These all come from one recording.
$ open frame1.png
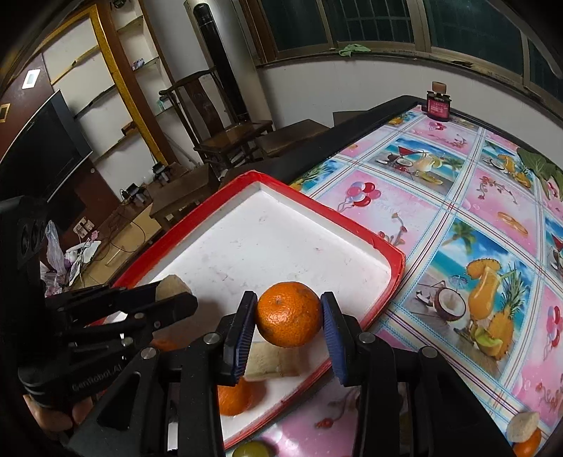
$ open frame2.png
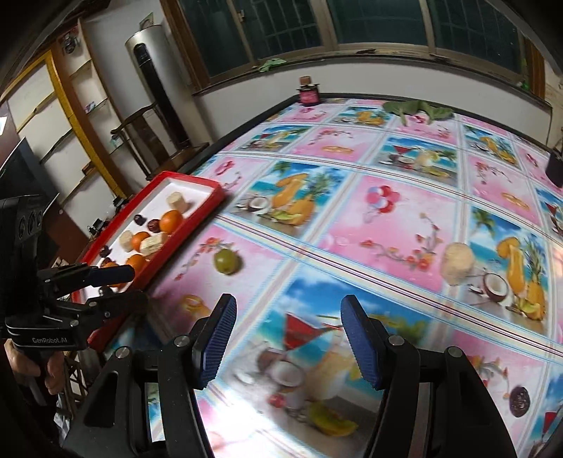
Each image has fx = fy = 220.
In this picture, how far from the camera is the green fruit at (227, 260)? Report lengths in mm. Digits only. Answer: 208
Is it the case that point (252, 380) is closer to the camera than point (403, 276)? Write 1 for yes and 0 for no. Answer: 1
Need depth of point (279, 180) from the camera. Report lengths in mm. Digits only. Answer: 304
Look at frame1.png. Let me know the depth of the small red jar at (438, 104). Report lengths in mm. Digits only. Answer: 307
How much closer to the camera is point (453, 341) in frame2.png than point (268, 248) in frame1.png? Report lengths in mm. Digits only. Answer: 94
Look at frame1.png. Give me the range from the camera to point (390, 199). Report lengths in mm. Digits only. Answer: 226
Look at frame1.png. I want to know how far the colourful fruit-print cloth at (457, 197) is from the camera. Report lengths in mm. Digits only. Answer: 202
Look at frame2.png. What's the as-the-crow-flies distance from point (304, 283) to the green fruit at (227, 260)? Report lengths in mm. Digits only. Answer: 79
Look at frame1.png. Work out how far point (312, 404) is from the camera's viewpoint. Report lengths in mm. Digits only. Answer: 123
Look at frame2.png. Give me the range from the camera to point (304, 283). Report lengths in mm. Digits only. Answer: 189
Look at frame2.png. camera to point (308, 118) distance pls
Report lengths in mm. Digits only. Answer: 460
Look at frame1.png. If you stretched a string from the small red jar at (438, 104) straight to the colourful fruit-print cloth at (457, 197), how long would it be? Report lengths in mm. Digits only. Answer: 287
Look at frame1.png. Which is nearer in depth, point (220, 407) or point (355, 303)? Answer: point (220, 407)
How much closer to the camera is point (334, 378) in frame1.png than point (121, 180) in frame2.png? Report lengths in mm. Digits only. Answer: 1363
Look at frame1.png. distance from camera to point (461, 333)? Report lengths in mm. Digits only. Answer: 120
